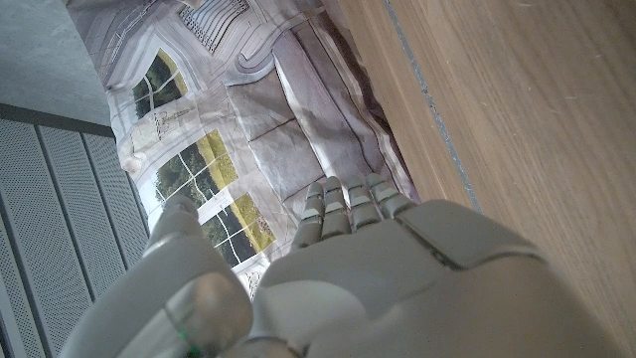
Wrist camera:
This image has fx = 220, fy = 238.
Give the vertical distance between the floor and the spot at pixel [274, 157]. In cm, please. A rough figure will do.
31 centimeters.
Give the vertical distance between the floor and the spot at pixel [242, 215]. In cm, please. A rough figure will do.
45 centimeters.
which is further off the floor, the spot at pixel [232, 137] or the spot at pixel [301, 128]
The spot at pixel [232, 137].
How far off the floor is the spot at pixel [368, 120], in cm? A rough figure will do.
4 centimeters.
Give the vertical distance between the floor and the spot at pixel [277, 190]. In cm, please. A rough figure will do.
35 centimeters.
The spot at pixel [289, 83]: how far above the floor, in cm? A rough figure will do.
21 centimeters.
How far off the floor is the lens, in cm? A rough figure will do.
16 centimeters.
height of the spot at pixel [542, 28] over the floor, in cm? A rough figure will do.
0 centimeters.
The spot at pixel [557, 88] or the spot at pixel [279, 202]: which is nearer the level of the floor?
The spot at pixel [557, 88].
